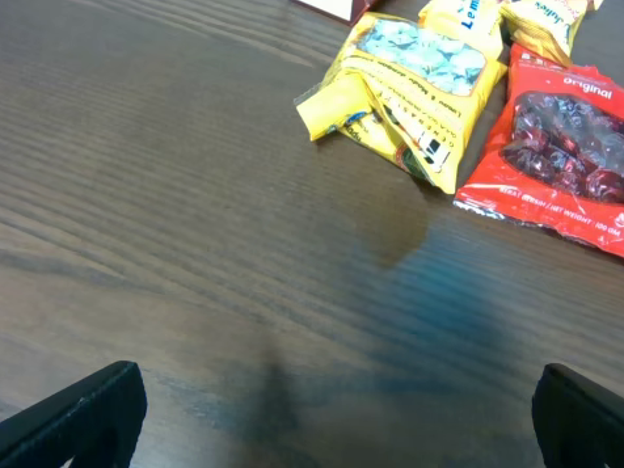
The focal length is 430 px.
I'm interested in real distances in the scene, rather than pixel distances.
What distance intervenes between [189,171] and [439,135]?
13.6 centimetres

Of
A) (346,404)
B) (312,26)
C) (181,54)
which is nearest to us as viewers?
(346,404)

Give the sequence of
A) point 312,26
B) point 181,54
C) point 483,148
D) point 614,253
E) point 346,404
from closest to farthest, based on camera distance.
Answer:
point 346,404, point 614,253, point 483,148, point 181,54, point 312,26

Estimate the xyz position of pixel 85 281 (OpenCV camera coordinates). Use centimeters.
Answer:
(-10.4, 2.2, 20.2)

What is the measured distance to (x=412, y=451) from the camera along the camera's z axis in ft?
0.56

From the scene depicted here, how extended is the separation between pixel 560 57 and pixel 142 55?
288mm

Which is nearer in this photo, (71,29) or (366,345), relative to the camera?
(366,345)

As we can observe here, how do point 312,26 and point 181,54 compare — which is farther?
point 312,26

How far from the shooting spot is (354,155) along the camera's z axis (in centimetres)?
25.2

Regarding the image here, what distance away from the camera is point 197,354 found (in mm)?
187

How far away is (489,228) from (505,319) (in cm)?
5.2

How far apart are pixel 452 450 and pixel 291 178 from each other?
0.508 feet

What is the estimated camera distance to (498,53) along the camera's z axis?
288mm

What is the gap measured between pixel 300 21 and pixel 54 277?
239 millimetres

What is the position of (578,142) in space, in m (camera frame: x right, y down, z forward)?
(0.152, -0.052, 0.232)

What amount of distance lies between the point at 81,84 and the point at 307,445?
0.803ft

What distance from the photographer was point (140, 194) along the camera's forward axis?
22.9 cm

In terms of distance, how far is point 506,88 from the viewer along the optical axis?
291 millimetres

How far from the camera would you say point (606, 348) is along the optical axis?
7.82 inches

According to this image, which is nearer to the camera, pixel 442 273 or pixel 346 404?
pixel 346 404

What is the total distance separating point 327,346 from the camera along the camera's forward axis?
0.631 feet

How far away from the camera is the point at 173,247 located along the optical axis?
214 millimetres

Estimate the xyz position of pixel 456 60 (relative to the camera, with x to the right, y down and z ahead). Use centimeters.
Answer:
(9.1, -10.9, 26.2)
